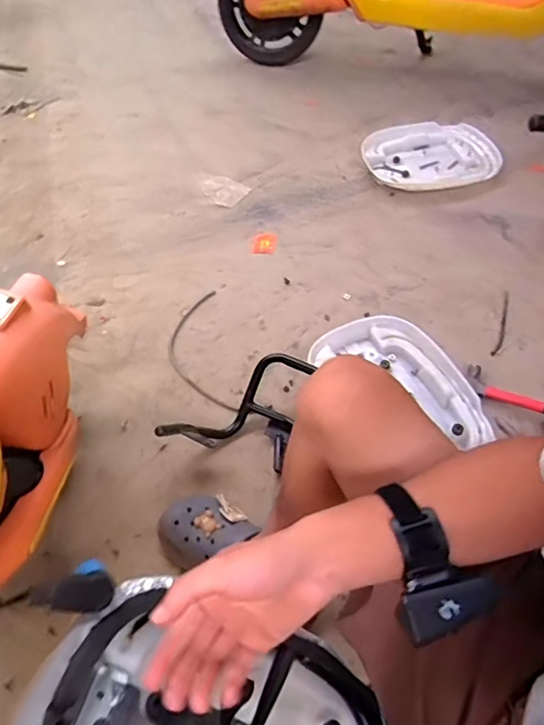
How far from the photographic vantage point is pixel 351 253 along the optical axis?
47.68 inches

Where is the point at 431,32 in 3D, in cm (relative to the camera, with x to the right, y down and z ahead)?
(53.2, -110.2, 161.0)

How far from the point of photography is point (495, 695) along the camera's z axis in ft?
1.389

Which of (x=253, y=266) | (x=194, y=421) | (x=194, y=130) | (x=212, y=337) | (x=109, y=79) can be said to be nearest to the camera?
(x=194, y=421)

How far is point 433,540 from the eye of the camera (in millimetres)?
385

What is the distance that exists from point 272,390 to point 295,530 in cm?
62.2

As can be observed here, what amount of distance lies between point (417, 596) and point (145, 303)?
0.892m

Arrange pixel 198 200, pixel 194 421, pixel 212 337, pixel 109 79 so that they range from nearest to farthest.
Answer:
pixel 194 421 → pixel 212 337 → pixel 198 200 → pixel 109 79

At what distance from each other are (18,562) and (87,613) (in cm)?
28.2

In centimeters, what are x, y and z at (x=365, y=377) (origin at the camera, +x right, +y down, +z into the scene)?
(8.9, 1.3, 48.7)

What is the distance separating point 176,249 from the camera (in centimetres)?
121.9

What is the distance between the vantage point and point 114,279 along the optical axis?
1.161m

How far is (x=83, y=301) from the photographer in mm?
1140

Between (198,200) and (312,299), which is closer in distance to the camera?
(312,299)

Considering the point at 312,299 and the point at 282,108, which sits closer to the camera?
the point at 312,299

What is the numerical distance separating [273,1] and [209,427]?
1.433 m

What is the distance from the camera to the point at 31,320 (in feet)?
2.180

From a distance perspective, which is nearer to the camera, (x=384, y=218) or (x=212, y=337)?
(x=212, y=337)

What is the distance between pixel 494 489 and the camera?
40.6cm

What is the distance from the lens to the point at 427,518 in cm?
38.7

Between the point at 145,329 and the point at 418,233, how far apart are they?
0.706 metres

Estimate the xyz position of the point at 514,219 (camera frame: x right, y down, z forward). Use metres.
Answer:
(0.620, -0.369, 1.281)

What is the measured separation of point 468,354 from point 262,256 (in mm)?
513
